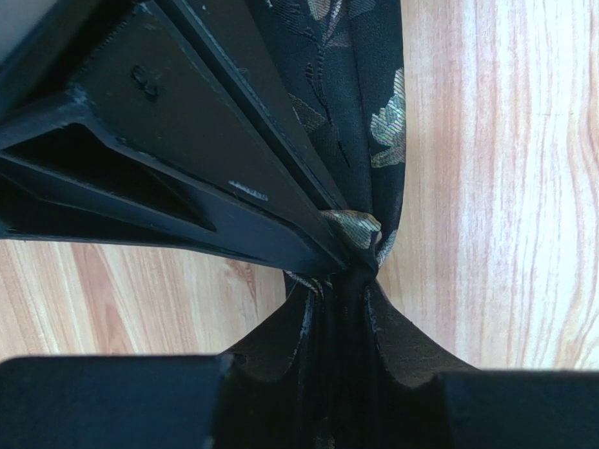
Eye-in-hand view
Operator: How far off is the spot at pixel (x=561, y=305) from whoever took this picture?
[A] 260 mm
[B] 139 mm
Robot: [B] 139 mm
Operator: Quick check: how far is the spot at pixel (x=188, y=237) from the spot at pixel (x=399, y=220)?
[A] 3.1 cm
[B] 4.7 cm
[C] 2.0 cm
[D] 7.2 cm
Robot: [D] 7.2 cm
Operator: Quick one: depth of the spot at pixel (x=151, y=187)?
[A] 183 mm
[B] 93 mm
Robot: [B] 93 mm
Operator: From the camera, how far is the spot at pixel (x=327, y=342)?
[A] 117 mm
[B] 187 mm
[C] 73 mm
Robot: [A] 117 mm
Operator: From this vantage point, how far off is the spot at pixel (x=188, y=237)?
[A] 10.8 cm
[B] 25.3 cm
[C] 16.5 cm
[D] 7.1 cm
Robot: [A] 10.8 cm
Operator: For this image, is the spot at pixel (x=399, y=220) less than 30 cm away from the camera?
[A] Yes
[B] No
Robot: [A] Yes
